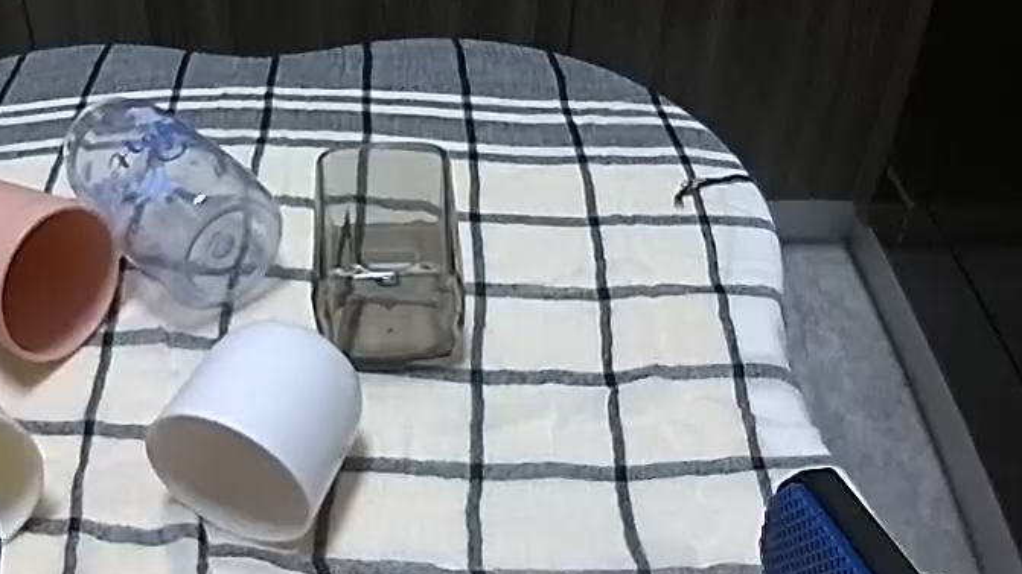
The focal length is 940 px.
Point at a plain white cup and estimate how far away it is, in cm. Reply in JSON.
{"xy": [252, 442], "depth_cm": 30.2}
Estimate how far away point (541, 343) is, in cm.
41.6
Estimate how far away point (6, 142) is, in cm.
55.1
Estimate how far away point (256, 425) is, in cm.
30.5
